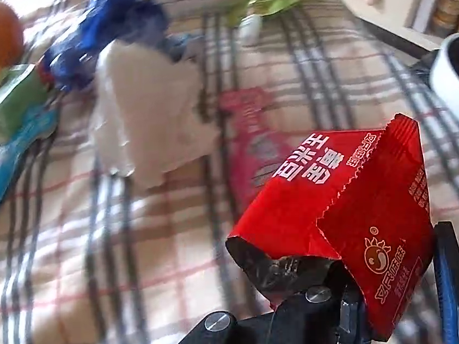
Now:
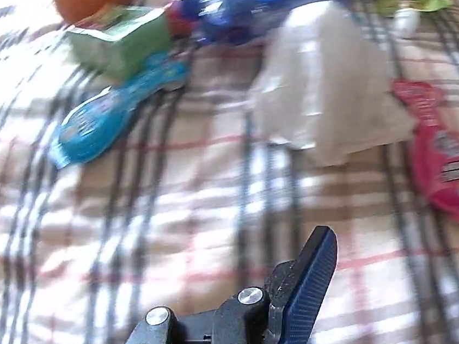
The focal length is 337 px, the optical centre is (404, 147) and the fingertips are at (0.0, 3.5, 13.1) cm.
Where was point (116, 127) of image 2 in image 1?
[6, 180]
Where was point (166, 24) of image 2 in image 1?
[37, 79]
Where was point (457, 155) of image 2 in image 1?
[272, 157]
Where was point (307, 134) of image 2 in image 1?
[130, 161]
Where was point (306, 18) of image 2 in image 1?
[102, 59]
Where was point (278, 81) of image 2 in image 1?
[102, 118]
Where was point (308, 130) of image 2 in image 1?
[128, 158]
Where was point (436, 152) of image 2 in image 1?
[251, 157]
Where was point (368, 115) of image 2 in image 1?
[175, 134]
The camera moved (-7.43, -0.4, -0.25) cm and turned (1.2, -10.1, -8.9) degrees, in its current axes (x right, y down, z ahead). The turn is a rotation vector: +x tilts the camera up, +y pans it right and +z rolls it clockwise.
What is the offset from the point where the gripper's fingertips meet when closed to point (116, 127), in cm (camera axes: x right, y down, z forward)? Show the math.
Same point in image 1: (6, 180)
Lens distortion: too large to triangulate
Depth ≈ 13.8 cm
Right of the camera ≈ -16.3 cm
Down from the camera ≈ -1.1 cm
Offset = (right, down, depth) - fingertips = (-16.3, -1.1, 13.8) - (0.0, 3.5, 13.1) = (-16.3, -4.6, 0.7) cm
Between the fingers? no
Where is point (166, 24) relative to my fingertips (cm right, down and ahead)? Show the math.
Same point in image 1: (37, 79)
Lens distortion: too large to triangulate
Depth ≈ 18.1 cm
Right of the camera ≈ -16.7 cm
Down from the camera ≈ -8.6 cm
Offset = (right, down, depth) - fingertips = (-16.7, -8.6, 18.1) - (0.0, 3.5, 13.1) = (-16.7, -12.1, 5.0) cm
Between the fingers? no
